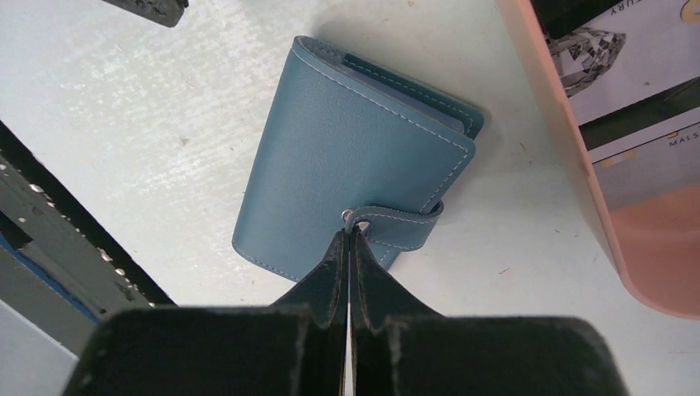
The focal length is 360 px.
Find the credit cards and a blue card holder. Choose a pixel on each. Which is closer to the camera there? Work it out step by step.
Credit cards: pixel (636, 58), depth ≈ 11.0 cm
Blue card holder: pixel (347, 157), depth ≈ 13.3 cm
Comparison: 11.0 < 13.3
Closer: credit cards
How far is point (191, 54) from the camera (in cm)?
14.0
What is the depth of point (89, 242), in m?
0.21
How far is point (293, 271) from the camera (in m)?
0.17
